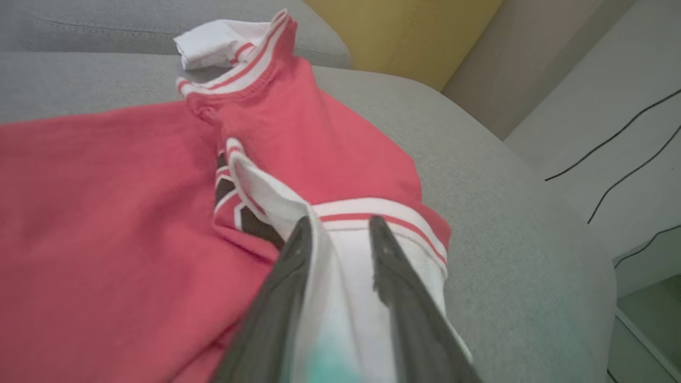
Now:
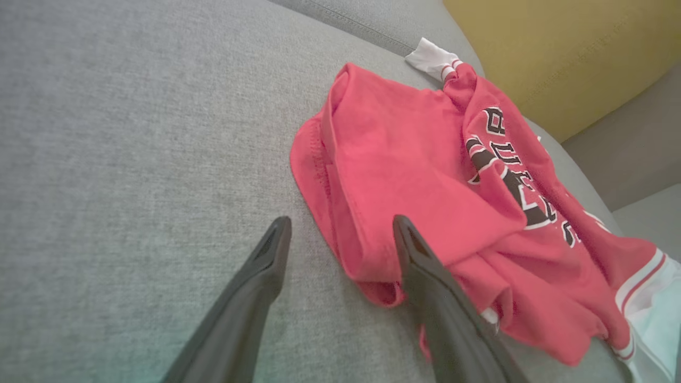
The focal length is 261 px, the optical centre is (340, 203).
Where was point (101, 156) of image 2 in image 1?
out of view
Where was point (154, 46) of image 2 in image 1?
out of view
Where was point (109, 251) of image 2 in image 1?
out of view
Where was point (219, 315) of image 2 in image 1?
on the gripper
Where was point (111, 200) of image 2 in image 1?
out of view
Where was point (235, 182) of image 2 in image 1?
out of view
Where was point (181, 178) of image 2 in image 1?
out of view
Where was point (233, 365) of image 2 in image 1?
on the gripper
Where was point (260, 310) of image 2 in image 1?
on the gripper
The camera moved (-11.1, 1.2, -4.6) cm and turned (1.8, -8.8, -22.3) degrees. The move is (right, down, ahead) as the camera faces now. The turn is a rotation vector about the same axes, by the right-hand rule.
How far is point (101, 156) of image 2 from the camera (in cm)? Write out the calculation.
In image 1: out of view, so can't triangulate
Depth by eye ≈ 9.8 cm
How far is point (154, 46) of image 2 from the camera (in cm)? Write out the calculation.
In image 1: out of view, so can't triangulate
Depth by eye ≈ 13.7 cm
